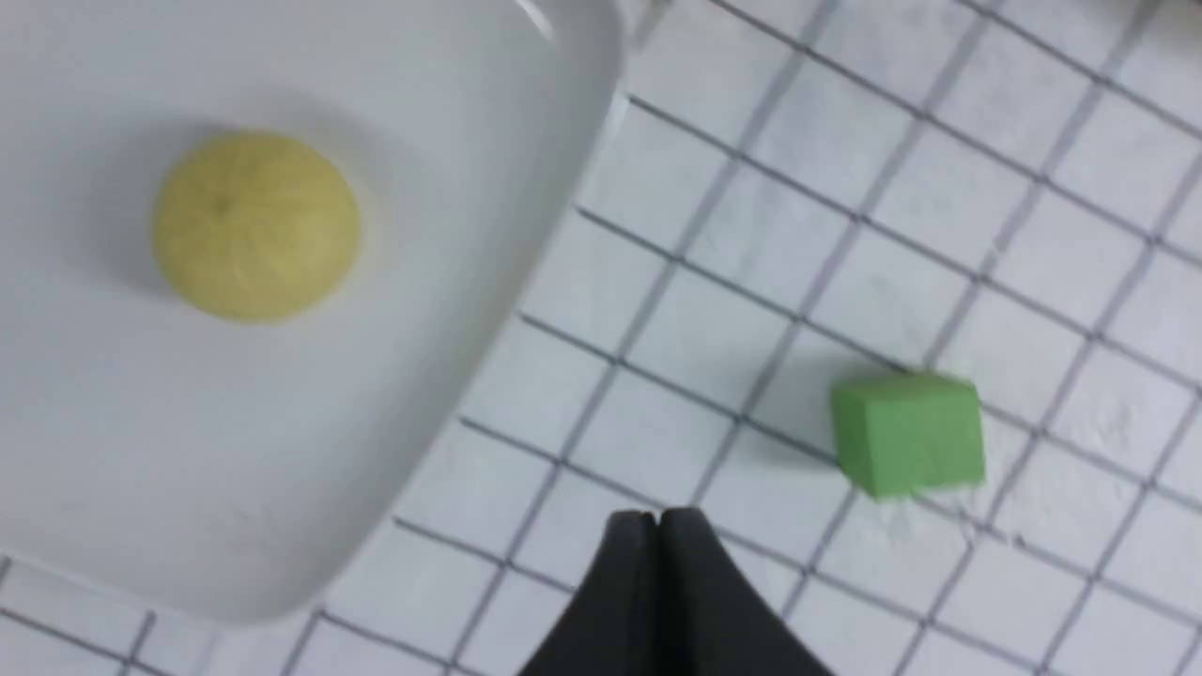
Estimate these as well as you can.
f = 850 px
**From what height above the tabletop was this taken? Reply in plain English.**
The camera is 28.1 cm above the tabletop.

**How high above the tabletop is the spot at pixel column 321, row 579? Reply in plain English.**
The spot at pixel column 321, row 579 is 2.0 cm above the tabletop.

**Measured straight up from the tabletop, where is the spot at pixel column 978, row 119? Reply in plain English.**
Relative to the tabletop, the height of the spot at pixel column 978, row 119 is 0.0 cm.

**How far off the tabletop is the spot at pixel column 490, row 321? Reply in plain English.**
The spot at pixel column 490, row 321 is 1.5 cm above the tabletop.

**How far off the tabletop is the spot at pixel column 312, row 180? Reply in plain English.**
Relative to the tabletop, the height of the spot at pixel column 312, row 180 is 3.9 cm.

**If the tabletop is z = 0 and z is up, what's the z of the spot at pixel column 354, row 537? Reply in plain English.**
The spot at pixel column 354, row 537 is 1.9 cm above the tabletop.

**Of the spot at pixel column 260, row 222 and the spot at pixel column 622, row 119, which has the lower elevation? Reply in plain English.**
The one that's lower is the spot at pixel column 622, row 119.

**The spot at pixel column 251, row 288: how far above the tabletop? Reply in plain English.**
The spot at pixel column 251, row 288 is 4.2 cm above the tabletop.

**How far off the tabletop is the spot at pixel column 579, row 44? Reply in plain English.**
The spot at pixel column 579, row 44 is 2.1 cm above the tabletop.

